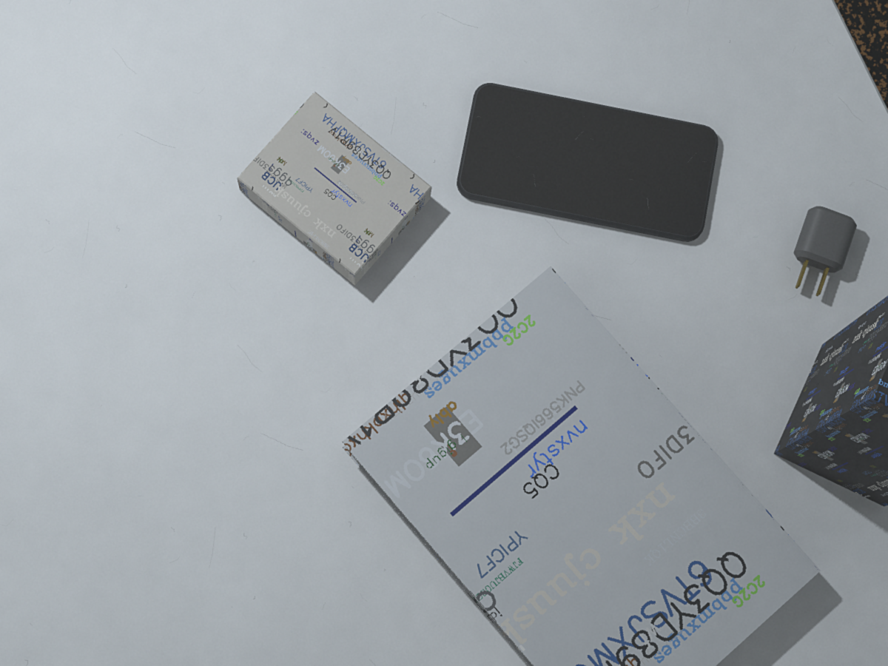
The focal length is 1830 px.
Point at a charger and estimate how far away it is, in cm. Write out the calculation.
Location: (823, 242)
Edges: (796, 243), (845, 260)
Size in the image = sqrt((845 - 796)^2 + (260 - 243)^2) = 52 px
Actual size: about 3.0 cm
Distance from the camera = focal length * actual size / size in the image = 1830 * 3.0 / 52 = 105.6 cm
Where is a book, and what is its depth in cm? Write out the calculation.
Location: (577, 496)
Edges: (475, 601), (683, 416)
Size in the image = sqrt((683 - 475)^2 + (601 - 416)^2) = 278 px
Actual size: about 15.6 cm
Distance from the camera = focal length * actual size / size in the image = 1830 * 15.6 / 278 = 102.7 cm
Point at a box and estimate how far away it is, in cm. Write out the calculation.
Location: (334, 188)
Edges: (274, 137), (395, 238)
Size in the image = sqrt((395 - 274)^2 + (238 - 137)^2) = 158 px
Actual size: about 9.0 cm
Distance from the camera = focal length * actual size / size in the image = 1830 * 9.0 / 158 = 104.2 cm
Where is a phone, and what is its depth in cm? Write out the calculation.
Location: (587, 162)
Edges: (465, 138), (710, 186)
Size in the image = sqrt((710 - 465)^2 + (186 - 138)^2) = 250 px
Actual size: about 14.6 cm
Distance from the camera = focal length * actual size / size in the image = 1830 * 14.6 / 250 = 106.9 cm
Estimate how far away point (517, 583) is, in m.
1.009
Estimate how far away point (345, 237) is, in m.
1.039
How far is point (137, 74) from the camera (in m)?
1.080
